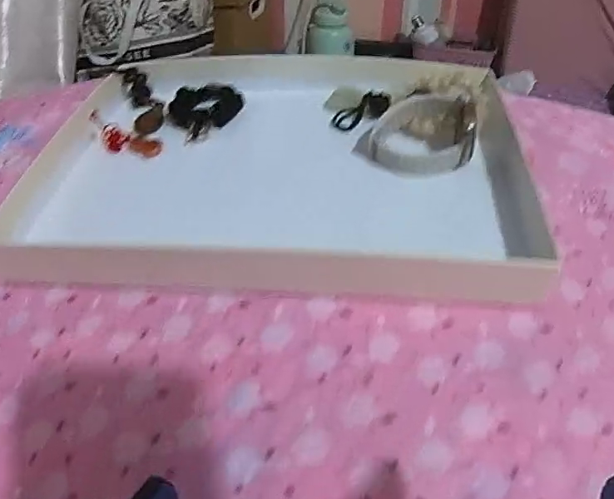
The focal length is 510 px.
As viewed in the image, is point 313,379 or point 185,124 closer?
point 313,379

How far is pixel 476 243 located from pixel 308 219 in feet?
0.333

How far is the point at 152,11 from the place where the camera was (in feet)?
2.668

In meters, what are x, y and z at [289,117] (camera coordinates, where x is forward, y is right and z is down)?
(0.403, -0.016, -0.106)

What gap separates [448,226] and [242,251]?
0.130 meters

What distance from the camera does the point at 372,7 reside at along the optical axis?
45.71 inches

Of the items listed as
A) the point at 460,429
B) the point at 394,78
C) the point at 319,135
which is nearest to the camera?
the point at 460,429

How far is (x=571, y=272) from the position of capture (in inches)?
10.59

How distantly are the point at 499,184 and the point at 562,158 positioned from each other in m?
0.068

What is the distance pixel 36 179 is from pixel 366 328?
0.253 meters

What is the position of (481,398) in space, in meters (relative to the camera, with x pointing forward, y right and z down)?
(0.218, 0.079, 0.068)

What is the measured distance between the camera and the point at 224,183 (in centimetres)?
34.2

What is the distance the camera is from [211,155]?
0.368 metres

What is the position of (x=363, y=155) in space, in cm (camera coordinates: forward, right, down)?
(36.1, 3.9, -6.7)

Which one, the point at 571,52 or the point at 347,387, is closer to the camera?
the point at 347,387

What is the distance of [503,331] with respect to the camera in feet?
0.806

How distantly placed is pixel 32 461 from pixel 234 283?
0.450 feet

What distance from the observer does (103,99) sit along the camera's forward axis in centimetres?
41.1

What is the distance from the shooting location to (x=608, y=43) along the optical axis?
962mm

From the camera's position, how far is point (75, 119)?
14.64 inches

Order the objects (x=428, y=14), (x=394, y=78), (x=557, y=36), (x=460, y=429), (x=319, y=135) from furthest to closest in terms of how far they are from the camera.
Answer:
1. (x=428, y=14)
2. (x=557, y=36)
3. (x=394, y=78)
4. (x=319, y=135)
5. (x=460, y=429)

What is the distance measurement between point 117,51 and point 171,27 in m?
0.104

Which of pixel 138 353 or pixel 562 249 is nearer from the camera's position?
pixel 138 353
